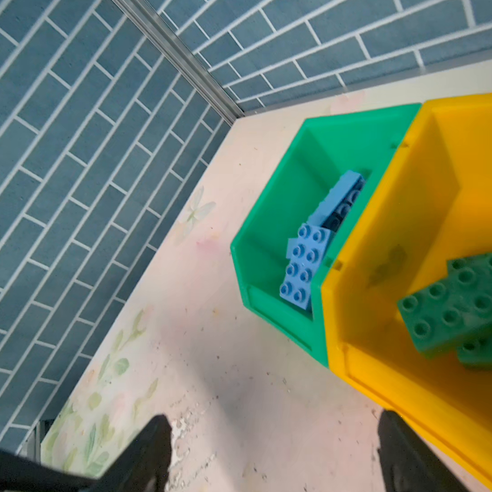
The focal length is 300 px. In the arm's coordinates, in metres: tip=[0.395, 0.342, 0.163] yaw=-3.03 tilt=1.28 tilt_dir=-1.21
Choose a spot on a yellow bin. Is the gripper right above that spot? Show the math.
Yellow bin: pixel (473, 420)
Where the gripper would land: (422, 481)
Gap right in the picture ≈ 0.044 m
Gap up in the picture ≈ 0.015 m
Picture right, in the arm's axes = (cos(yaw), sin(yaw)) = (cos(-3.03), sin(-3.03)) = (-0.994, -0.111)
Picture up, in the arm's axes = (-sin(yaw), cos(yaw)) = (0.111, -0.994)
Move = gap right × picture right + gap up × picture up = 0.044 × (-0.994, -0.111) + 0.015 × (0.111, -0.994) = (-0.042, -0.020) m
New position = tip + move = (0.395, 0.342) + (-0.042, -0.020) = (0.353, 0.322) m
Distance to move = √((-0.042)² + (-0.020)²) = 0.047 m
Lined up (within 0.02 m)? 0.047 ≥ 0.02, so no
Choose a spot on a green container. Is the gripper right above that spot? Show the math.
Green container: pixel (338, 144)
Where the gripper would land: (422, 481)
Gap right in the picture ≈ 0.025 m, after correcting for the viewing angle (in raw pixels, the point is left of the landing spot)
Gap up in the picture ≈ 0.242 m
Picture right, in the arm's axes = (cos(yaw), sin(yaw)) = (cos(-3.03), sin(-3.03)) = (-0.994, -0.111)
Picture up, in the arm's axes = (-sin(yaw), cos(yaw)) = (0.111, -0.994)
Move = gap right × picture right + gap up × picture up = 0.025 × (-0.994, -0.111) + 0.242 × (0.111, -0.994) = (0.002, -0.243) m
New position = tip + move = (0.395, 0.342) + (0.002, -0.243) = (0.397, 0.099) m
Distance to move = √(0.002² + (-0.243)²) = 0.243 m
Lined up (within 0.02 m)? 0.243 ≥ 0.02, so no
